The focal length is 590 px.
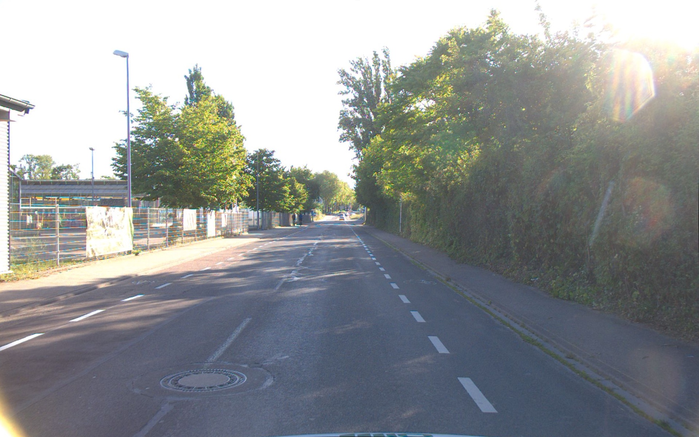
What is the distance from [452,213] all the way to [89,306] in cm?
1524

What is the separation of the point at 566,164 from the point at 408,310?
5587 millimetres

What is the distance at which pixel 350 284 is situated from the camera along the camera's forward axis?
12.4 metres

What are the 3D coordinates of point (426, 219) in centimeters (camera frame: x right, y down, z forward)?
(381, 23, 3123)

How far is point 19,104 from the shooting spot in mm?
12587

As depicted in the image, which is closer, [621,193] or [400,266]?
[621,193]

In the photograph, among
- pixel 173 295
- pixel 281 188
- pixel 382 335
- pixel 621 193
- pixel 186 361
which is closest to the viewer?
pixel 186 361

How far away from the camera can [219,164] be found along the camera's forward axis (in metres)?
29.8

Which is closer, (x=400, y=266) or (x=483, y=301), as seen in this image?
(x=483, y=301)

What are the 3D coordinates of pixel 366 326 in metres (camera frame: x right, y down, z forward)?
(0.16, 1.43, 7.91)

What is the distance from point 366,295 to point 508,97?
23.7 feet

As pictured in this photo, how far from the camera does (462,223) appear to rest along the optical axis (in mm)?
21398

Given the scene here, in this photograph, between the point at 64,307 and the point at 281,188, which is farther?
the point at 281,188

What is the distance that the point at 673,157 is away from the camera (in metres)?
8.15

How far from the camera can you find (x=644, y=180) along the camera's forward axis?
337 inches

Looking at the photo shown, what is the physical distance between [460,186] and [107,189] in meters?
58.9

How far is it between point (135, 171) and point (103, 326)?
20.8 metres

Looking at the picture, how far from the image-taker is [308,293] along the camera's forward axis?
11.1 m

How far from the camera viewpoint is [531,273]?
12.8 meters

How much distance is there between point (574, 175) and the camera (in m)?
12.3

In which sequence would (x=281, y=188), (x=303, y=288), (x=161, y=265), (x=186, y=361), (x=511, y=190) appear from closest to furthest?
1. (x=186, y=361)
2. (x=303, y=288)
3. (x=511, y=190)
4. (x=161, y=265)
5. (x=281, y=188)

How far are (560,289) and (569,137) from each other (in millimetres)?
4145

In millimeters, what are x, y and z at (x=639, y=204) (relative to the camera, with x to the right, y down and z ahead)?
(4148, -146, 8570)
